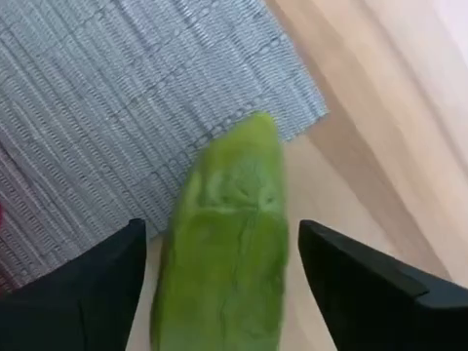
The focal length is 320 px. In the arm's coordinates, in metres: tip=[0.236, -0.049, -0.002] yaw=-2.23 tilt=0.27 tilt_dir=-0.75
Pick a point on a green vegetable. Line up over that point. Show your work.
Green vegetable: pixel (229, 243)
Where the gripper would land: (228, 231)
Error right in the picture ≈ -0.001 m
Error up in the picture ≈ 0.001 m
Picture right, in the arm's axes = (cos(yaw), sin(yaw)) = (cos(-2.23), sin(-2.23)) = (-0.612, -0.790)
Picture up, in the arm's axes = (-sin(yaw), cos(yaw)) = (0.790, -0.612)
Move = error right · picture right + error up · picture up = -0.001 · (-0.612, -0.790) + 0.001 · (0.790, -0.612) = (0.001, 0.000) m
Target = tip + move = (0.236, -0.049) + (0.001, 0.000) = (0.237, -0.049) m
Length of the move = √(0.001² + 0.000²) = 0.001 m
Lined up already (within 0.02 m)? 0.001 < 0.02, so yes
